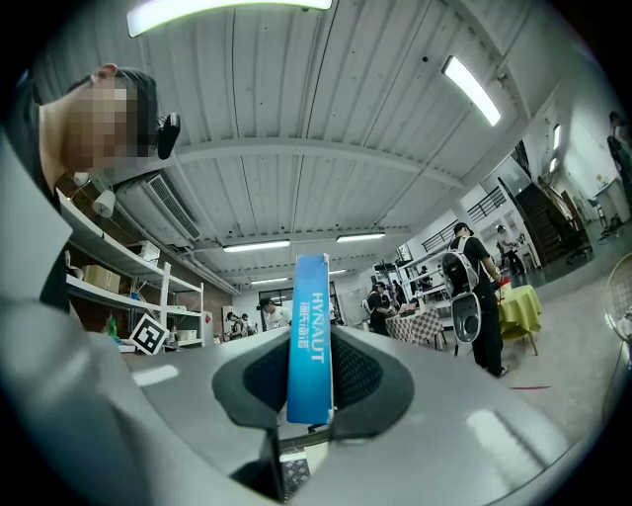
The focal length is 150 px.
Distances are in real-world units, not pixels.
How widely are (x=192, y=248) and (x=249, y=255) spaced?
1384mm

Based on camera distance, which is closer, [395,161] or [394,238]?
[395,161]

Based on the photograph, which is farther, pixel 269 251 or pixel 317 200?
pixel 269 251

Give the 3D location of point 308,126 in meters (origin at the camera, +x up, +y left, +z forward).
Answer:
(1.319, 0.080, 1.269)

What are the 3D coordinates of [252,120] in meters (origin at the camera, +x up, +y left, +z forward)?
(1.292, 0.623, 1.093)

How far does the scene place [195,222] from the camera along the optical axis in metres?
2.111

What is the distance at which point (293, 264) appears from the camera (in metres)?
4.674

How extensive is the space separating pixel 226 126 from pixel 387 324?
380.8 cm

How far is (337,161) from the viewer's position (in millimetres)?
1753

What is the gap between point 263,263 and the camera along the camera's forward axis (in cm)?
415.1

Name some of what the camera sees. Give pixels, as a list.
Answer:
- blue package [308, 335]

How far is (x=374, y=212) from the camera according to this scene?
299.4 centimetres

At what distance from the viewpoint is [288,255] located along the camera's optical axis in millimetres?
4021

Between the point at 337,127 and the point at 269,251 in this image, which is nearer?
the point at 337,127

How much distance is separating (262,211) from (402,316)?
3024 millimetres

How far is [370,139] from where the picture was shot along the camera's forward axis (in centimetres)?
149.6

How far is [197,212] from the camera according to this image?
1.950 m

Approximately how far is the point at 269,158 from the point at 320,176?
732mm
